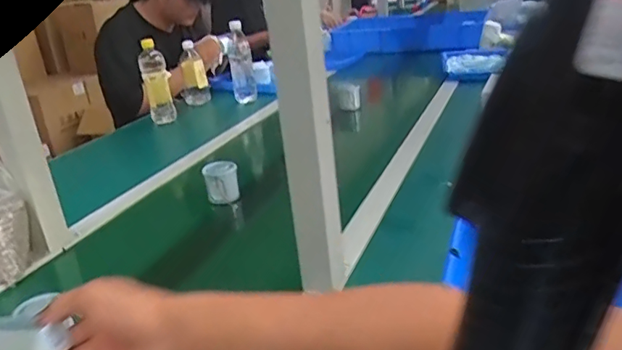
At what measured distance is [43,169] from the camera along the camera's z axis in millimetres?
751

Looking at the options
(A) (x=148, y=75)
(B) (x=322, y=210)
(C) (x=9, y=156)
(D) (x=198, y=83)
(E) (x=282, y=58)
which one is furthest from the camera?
(D) (x=198, y=83)

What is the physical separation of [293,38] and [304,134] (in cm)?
9.6

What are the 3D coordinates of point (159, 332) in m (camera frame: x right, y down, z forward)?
(-0.116, 0.121, 0.409)

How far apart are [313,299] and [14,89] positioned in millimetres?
544

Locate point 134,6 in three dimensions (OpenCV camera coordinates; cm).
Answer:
(-56.8, -54.2, 170.9)

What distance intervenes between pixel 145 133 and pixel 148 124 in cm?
3.6

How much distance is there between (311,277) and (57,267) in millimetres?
428

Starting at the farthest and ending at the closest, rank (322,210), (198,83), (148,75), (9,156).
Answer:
(198,83) > (148,75) > (9,156) > (322,210)

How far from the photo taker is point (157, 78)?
54.73 inches

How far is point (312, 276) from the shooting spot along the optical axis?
0.606 metres

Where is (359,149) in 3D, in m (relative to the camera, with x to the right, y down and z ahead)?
(0.132, -0.069, 1.431)

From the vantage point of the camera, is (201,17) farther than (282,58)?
Yes

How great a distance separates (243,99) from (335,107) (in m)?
0.332

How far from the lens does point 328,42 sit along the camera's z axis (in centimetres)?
220.2

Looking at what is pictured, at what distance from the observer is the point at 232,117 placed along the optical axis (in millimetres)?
1621

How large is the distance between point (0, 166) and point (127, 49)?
0.936 m

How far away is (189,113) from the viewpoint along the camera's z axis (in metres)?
1.540

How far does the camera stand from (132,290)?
1.398 feet

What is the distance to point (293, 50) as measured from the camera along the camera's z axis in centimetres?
50.4

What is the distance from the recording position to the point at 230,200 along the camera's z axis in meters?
0.896

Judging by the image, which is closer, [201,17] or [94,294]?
[94,294]

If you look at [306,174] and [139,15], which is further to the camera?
[139,15]
